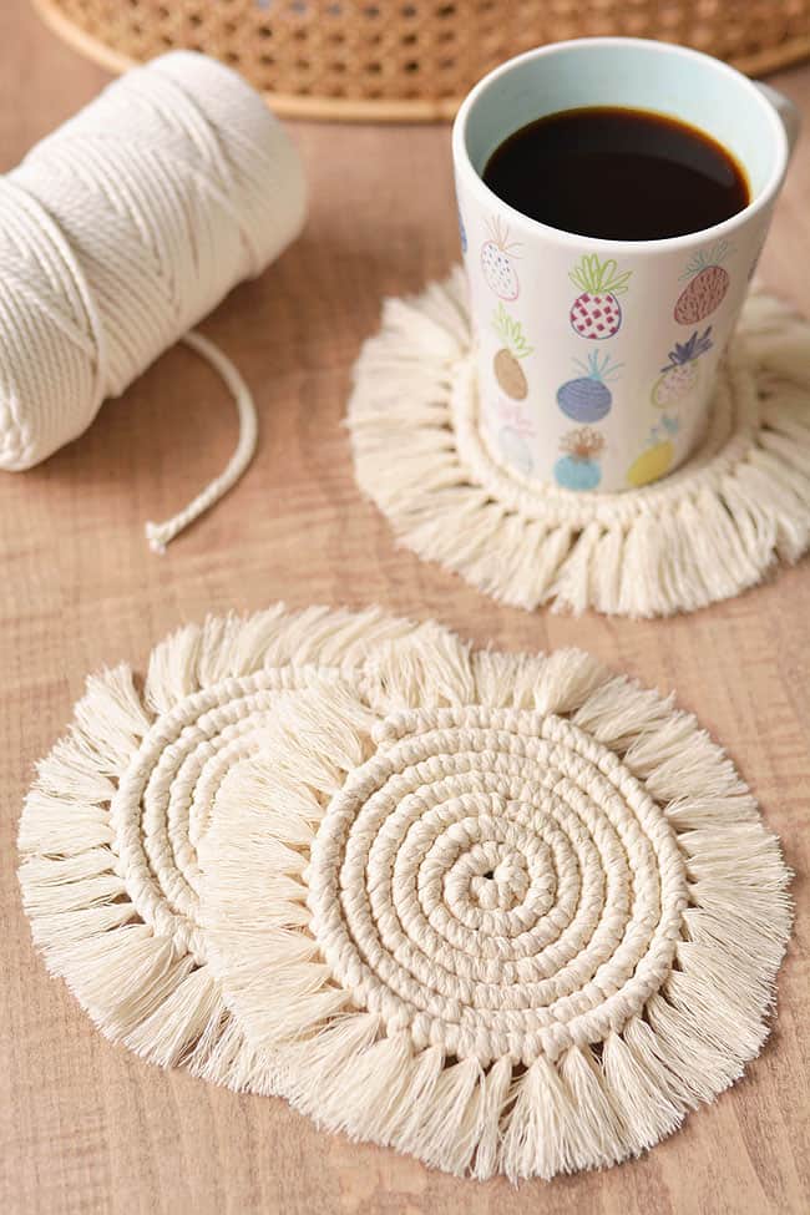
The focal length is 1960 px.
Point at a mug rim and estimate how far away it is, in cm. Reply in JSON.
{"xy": [605, 242], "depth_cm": 49.0}
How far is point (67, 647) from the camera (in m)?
0.550
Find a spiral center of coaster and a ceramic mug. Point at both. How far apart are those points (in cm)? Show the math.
Spiral center of coaster: pixel (496, 882), depth: about 49.2 cm
Ceramic mug: pixel (598, 299), depth: about 50.3 cm
Offset in the image plane: about 15.0 cm
Depth offset = 50.3 - 49.2 = 1.1 cm
Total distance = sqrt(offset in the image plane^2 + depth offset^2) = sqrt(15.0^2 + 1.1^2) = 15.0 cm
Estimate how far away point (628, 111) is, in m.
0.549
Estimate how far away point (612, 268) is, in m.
0.494
